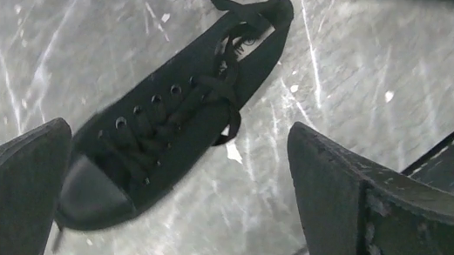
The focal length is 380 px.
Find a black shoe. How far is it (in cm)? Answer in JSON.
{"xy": [141, 143], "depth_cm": 28.9}
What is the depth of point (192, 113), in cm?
30.1
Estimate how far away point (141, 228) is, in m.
0.33
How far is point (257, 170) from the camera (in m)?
0.35
